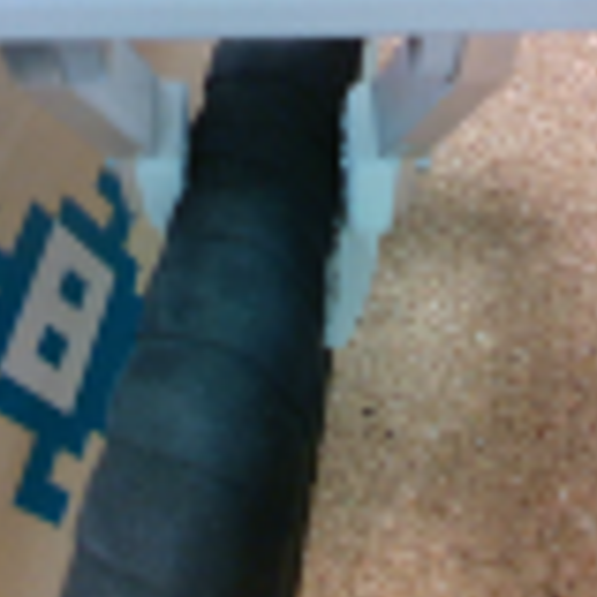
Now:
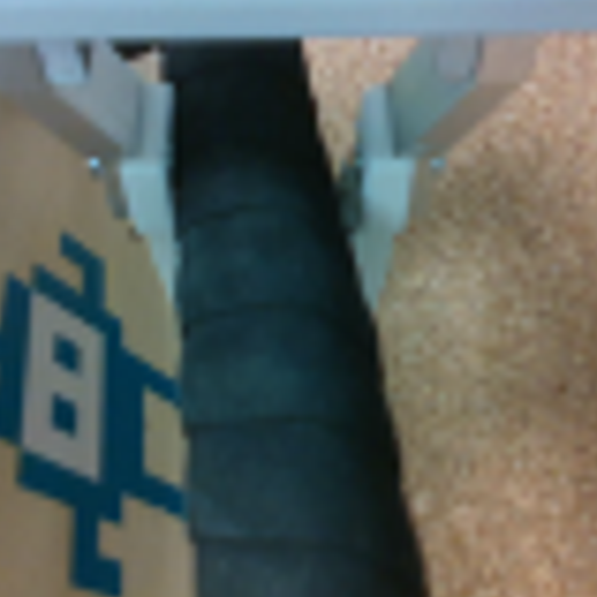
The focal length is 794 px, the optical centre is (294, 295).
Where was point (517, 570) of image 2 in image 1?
out of view
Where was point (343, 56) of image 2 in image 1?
out of view
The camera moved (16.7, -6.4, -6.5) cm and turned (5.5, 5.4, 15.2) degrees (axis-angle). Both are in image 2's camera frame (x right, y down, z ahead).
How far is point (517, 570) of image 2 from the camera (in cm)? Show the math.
Match in image 1: out of view, so can't triangulate
Depth by eye ≈ 22.9 cm
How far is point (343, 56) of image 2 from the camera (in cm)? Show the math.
Match in image 1: out of view, so can't triangulate
Depth by eye ≈ 33.1 cm
